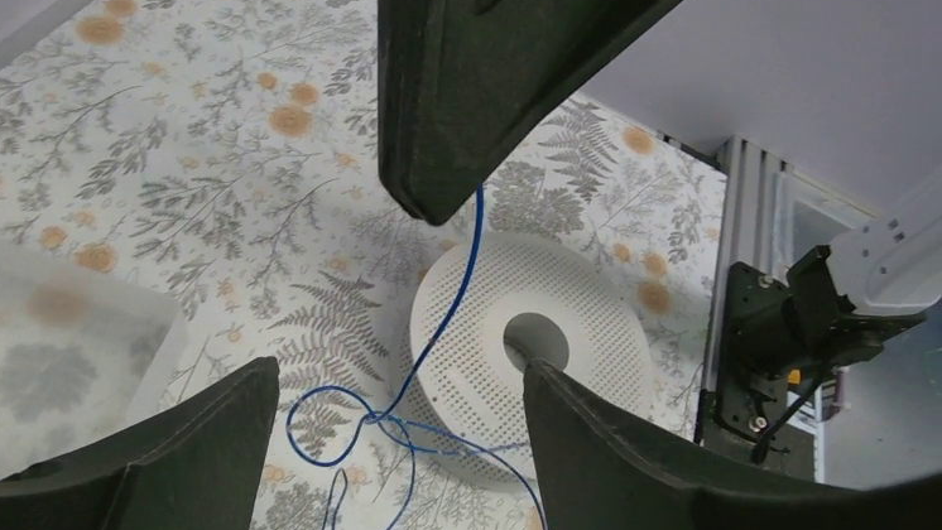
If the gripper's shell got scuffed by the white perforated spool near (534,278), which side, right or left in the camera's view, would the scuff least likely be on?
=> Left.
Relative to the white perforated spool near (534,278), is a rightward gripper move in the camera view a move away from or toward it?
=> Toward.
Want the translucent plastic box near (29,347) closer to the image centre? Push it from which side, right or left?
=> Left.
